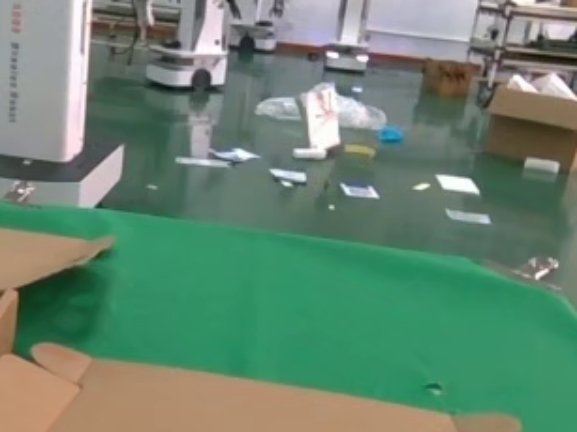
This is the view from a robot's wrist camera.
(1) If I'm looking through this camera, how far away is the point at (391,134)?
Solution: 494.9 cm
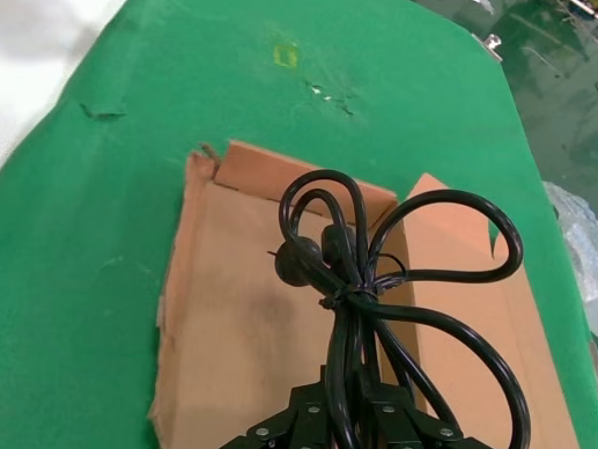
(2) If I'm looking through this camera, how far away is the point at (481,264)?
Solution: 51.5 cm
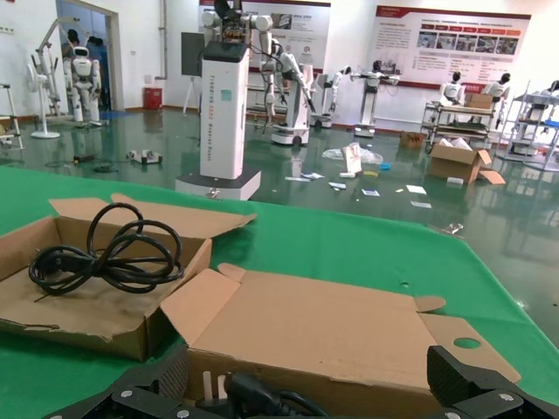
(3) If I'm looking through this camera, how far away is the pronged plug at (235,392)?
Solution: 25.4 cm
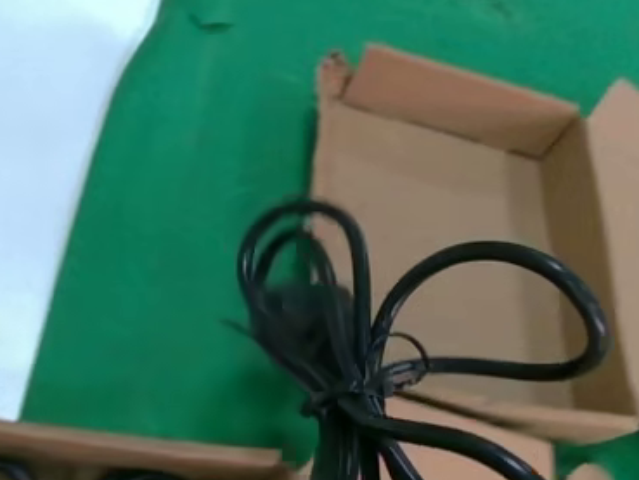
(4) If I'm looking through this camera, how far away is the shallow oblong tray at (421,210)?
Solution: 49.9 cm
